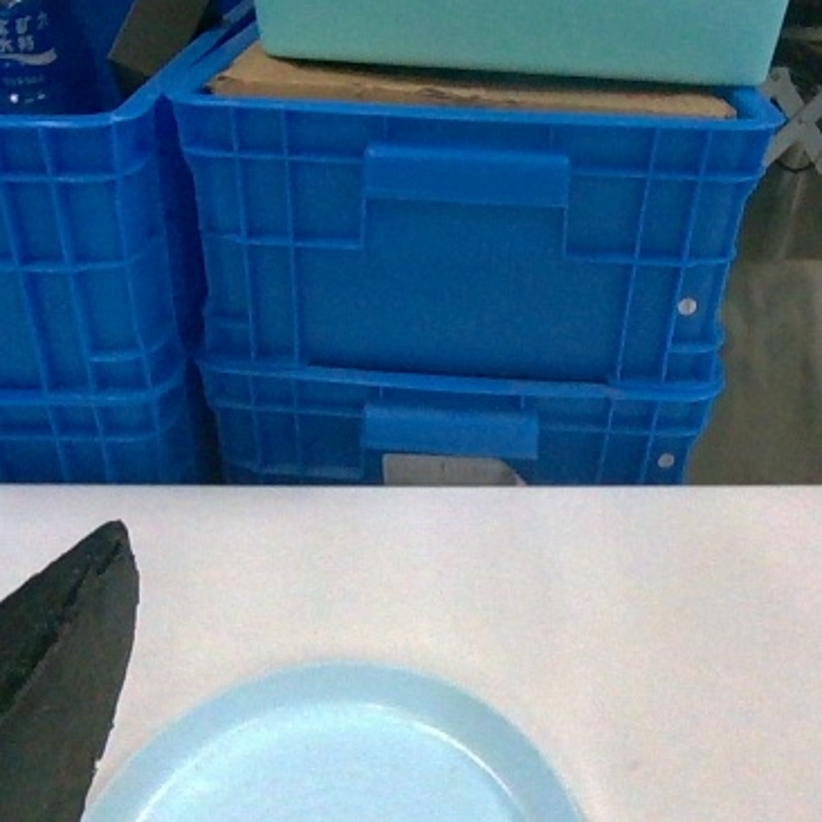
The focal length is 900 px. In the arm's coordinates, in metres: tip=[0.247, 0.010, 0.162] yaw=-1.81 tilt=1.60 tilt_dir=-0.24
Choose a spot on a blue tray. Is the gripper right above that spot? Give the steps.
Blue tray: pixel (333, 787)
Going straight down, the gripper lands: below the image
Offset right in the image ≈ -0.044 m
Offset up in the image ≈ 0.151 m
Image right, in the arm's axes = (cos(yaw), sin(yaw)) = (cos(-1.81), sin(-1.81)) = (-0.237, -0.972)
Image up, in the arm's axes = (-sin(yaw), cos(yaw)) = (0.972, -0.237)
Move = offset right * image right + offset up * image up = -0.044 * (-0.237, -0.972) + 0.151 * (0.972, -0.237) = (0.157, 0.007) m
Goal = tip + move = (0.247, 0.010) + (0.157, 0.007) = (0.404, 0.017) m
Distance to move = sqrt(0.157^2 + 0.007^2) = 0.157 m
Lined up (within 0.02 m)? 0.157 >= 0.02, so no
